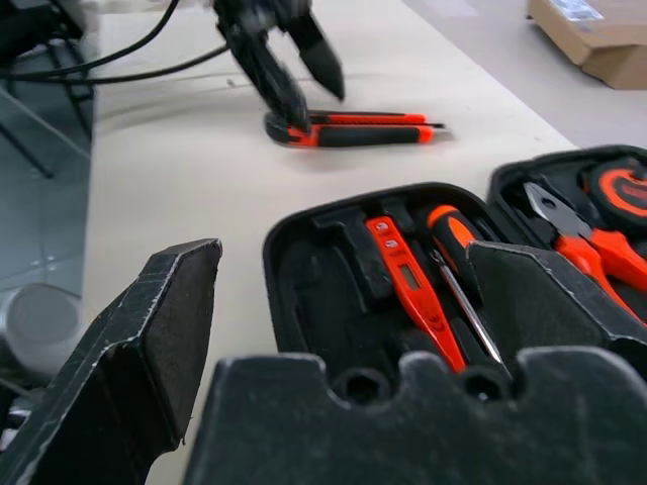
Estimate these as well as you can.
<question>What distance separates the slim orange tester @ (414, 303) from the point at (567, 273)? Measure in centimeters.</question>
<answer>Close to 13.5 cm.</answer>
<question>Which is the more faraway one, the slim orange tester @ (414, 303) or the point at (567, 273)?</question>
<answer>The slim orange tester @ (414, 303) is the more distant one.</answer>
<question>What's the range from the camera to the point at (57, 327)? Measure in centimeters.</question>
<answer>Somewhere near 33.9 cm.</answer>
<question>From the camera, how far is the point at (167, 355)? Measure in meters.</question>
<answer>About 0.065 m.</answer>
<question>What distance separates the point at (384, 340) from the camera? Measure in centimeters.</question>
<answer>It's 19.8 cm away.</answer>
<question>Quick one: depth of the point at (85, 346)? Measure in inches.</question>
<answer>2.3 in, roughly.</answer>
